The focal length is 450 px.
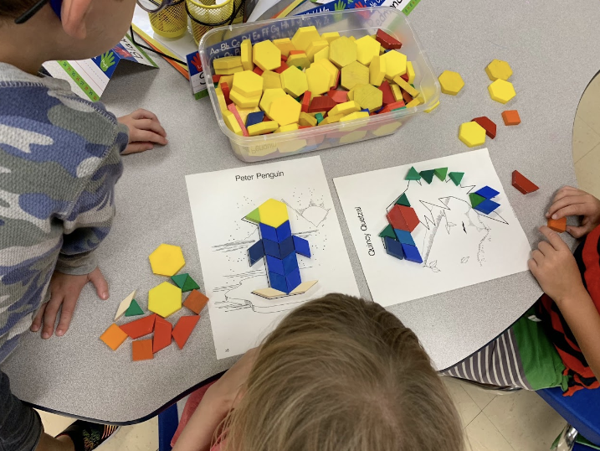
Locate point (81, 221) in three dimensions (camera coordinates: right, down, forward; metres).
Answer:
(-0.28, 0.00, 0.57)

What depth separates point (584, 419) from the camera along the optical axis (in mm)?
809

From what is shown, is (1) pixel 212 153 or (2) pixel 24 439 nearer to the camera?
(2) pixel 24 439

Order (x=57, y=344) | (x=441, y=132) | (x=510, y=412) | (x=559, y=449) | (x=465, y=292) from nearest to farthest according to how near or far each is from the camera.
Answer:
(x=57, y=344) → (x=465, y=292) → (x=441, y=132) → (x=559, y=449) → (x=510, y=412)

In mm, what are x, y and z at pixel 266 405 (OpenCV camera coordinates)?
(-34, 181, 449)

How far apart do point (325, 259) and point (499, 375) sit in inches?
18.4

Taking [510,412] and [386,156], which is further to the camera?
[510,412]

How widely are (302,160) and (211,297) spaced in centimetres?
30

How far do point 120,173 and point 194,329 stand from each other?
243 millimetres

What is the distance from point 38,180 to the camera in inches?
17.9

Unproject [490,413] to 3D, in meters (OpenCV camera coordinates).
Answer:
(0.56, 0.55, 1.30)

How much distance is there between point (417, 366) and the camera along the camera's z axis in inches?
18.6

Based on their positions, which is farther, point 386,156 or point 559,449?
point 559,449

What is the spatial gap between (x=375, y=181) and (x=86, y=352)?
53cm

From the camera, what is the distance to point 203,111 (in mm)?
825

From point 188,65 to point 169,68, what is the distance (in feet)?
0.33

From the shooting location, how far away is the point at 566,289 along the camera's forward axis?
751 millimetres

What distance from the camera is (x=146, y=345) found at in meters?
0.63

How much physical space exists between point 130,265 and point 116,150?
0.21 meters

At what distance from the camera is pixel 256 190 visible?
764mm

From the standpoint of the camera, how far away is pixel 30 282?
0.54 meters

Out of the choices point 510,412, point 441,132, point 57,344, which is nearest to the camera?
point 57,344

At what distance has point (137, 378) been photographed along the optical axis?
0.61m
